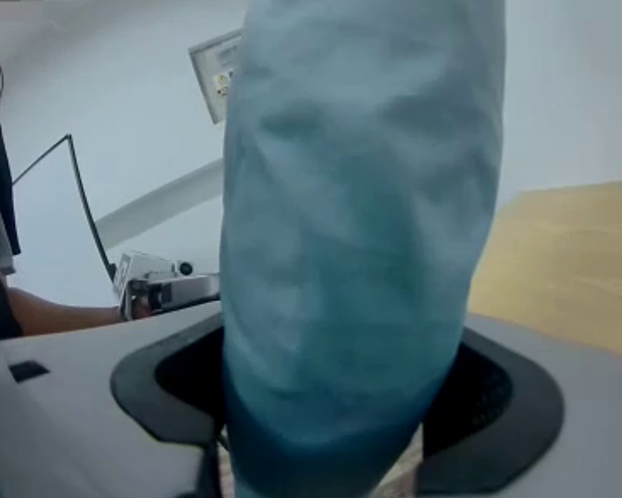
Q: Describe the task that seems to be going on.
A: The gripper seems to be picking up or holding a soft, fabric-like item.
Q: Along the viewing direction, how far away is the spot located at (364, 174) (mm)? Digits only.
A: 58
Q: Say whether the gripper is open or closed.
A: Open, around the item
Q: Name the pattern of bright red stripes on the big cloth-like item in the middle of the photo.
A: The big cloth-like item has no red stripes; it is a plain blue-green.
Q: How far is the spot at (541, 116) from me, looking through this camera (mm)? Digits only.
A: 532
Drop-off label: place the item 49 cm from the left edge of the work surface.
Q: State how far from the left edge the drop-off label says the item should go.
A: 49 cm
